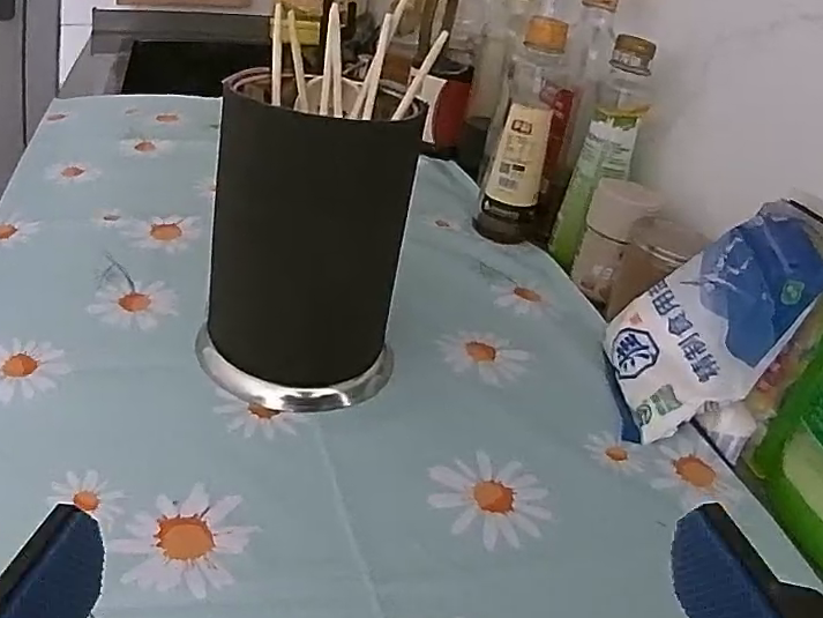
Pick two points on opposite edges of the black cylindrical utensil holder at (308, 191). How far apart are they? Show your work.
Actual size: about 9.9 cm
Opposite edges: (213, 237), (399, 251)
Size in pixels = sqrt((399 - 213)^2 + (251 - 237)^2) = 187 px
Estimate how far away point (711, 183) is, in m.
0.505
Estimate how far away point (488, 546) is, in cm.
32.5
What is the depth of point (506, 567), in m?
0.315
